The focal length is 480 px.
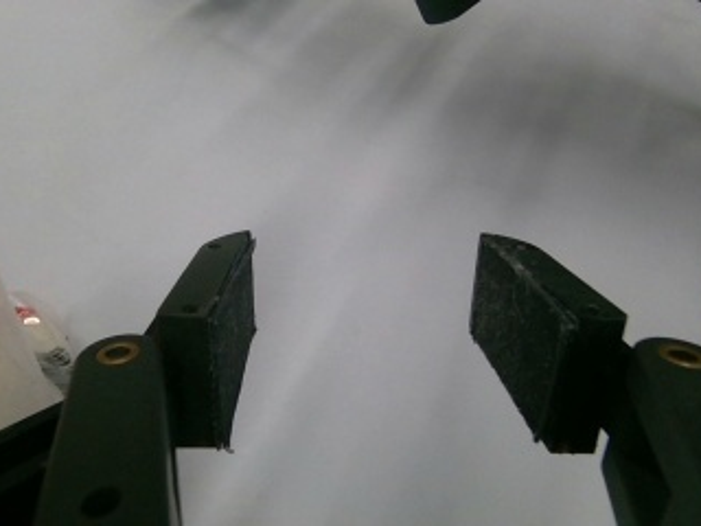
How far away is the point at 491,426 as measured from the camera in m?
0.197

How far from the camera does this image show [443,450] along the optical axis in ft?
0.616

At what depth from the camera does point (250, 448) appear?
0.170 m

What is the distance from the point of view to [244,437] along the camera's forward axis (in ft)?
0.561

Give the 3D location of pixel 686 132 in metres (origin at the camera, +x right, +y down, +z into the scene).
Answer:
(0.213, -0.083, 0.316)

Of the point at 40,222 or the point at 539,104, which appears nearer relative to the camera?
the point at 40,222

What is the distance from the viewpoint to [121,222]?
7.76 inches

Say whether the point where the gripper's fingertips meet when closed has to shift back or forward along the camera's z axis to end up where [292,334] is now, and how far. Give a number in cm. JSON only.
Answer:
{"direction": "forward", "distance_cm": 8.1}

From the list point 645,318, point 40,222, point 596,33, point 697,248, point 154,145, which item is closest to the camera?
point 40,222

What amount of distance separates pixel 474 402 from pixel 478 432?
1.2cm

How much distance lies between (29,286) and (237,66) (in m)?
0.153

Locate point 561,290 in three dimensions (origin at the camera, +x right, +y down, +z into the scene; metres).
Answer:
(0.035, 0.005, 0.081)

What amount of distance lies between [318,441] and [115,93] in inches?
7.49

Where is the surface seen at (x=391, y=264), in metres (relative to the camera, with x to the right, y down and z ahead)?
(0.018, 0.001, 0.220)

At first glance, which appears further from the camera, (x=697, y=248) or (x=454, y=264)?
(x=697, y=248)

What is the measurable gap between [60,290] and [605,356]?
184 millimetres

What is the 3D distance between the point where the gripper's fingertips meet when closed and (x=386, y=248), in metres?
0.112

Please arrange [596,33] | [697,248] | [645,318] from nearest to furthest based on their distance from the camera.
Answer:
[645,318] → [697,248] → [596,33]

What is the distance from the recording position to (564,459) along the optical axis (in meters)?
0.198

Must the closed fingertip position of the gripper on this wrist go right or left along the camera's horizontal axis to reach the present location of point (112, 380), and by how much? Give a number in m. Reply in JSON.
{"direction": "left", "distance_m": 0.034}

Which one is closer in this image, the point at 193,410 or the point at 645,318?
the point at 193,410

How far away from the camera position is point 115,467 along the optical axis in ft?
0.160

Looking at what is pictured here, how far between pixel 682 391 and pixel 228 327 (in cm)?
6.7

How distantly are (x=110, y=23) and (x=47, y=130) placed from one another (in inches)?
3.13

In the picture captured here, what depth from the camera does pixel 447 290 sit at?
0.221 m

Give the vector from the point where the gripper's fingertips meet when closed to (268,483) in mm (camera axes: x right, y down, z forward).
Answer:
(-31, 76, 54)

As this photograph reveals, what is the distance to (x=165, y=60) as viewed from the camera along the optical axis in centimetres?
24.4
